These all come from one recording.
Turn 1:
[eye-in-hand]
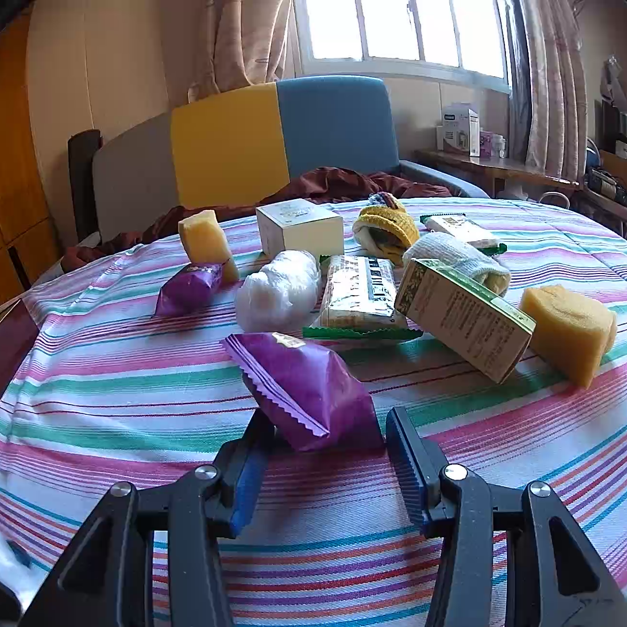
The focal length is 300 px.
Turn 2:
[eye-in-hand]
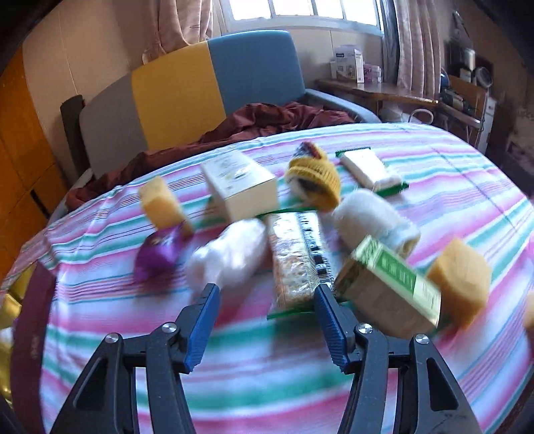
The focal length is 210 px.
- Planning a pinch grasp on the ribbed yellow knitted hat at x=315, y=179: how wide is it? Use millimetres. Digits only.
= 64
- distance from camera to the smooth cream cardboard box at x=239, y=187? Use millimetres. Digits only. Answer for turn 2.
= 178
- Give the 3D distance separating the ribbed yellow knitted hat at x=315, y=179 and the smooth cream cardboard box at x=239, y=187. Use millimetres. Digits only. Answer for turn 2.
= 79
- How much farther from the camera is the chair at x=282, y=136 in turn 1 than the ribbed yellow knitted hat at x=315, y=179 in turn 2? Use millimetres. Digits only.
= 576
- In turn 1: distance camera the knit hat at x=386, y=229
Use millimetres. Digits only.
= 246
